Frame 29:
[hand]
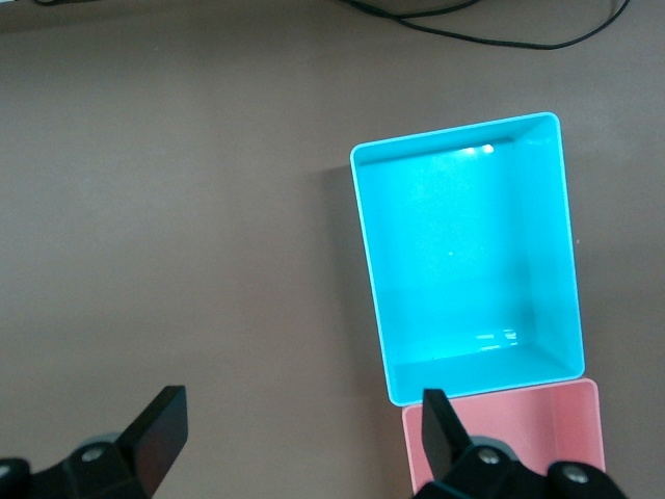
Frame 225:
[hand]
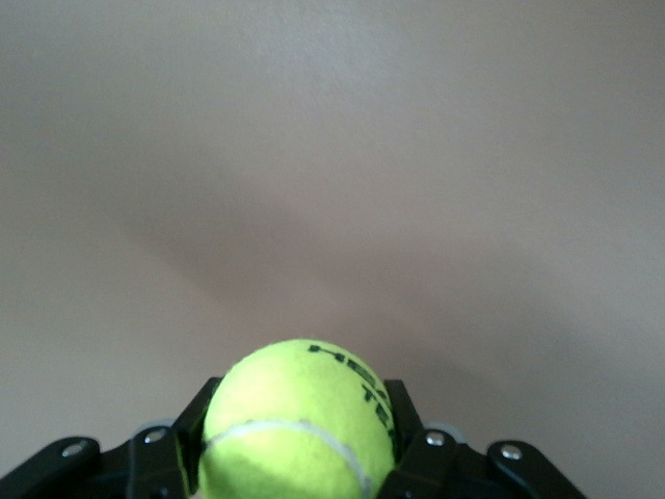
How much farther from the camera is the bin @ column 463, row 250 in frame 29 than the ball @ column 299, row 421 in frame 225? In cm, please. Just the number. 45.0
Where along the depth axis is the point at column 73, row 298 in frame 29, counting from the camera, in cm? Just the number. 57.8
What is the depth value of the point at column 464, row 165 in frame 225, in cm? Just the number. 22.1
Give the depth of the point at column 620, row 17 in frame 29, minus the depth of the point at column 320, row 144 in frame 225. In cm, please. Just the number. 29.3
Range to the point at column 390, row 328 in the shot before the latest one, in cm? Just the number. 57.9
